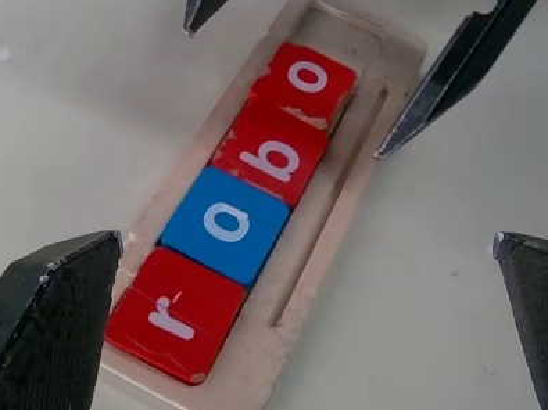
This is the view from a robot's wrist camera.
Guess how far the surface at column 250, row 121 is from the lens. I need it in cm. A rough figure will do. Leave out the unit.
19
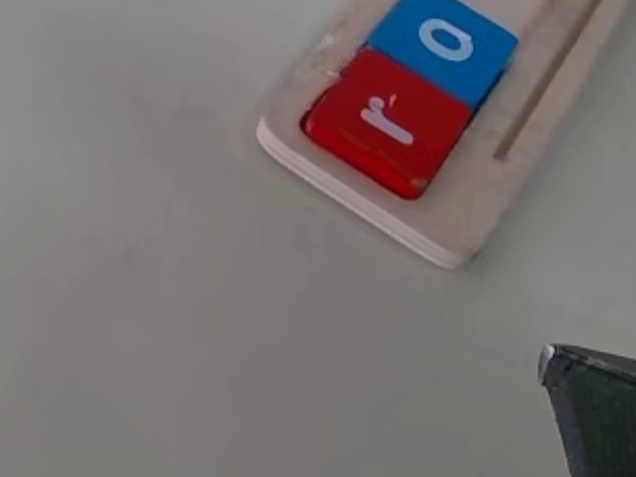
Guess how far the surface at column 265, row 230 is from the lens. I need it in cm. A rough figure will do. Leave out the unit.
18
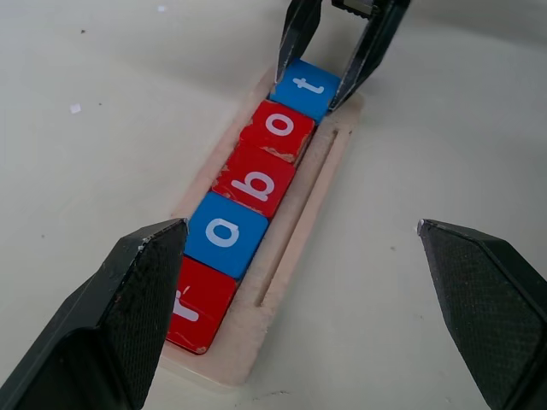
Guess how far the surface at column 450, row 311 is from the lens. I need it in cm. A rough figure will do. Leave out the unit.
8
